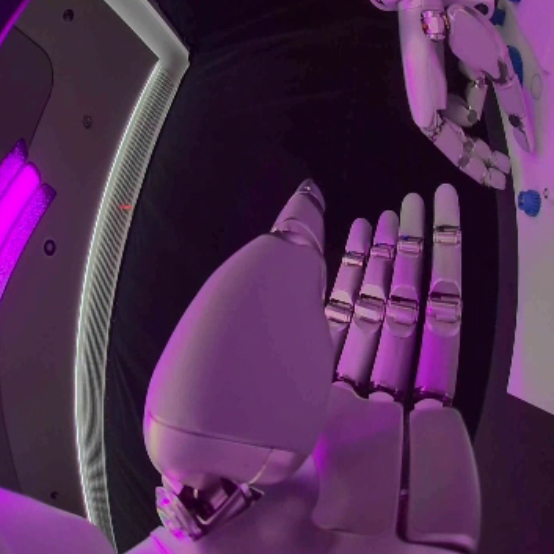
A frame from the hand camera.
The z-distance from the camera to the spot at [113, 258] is 968 mm.
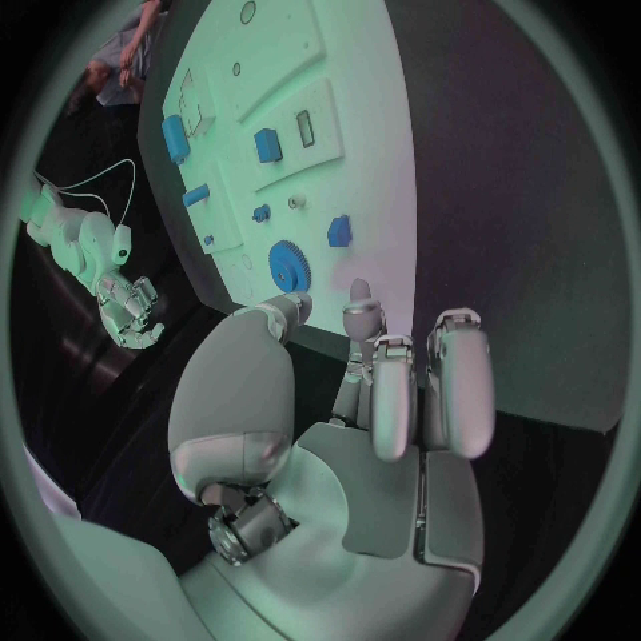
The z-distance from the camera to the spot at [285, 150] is 132 mm.
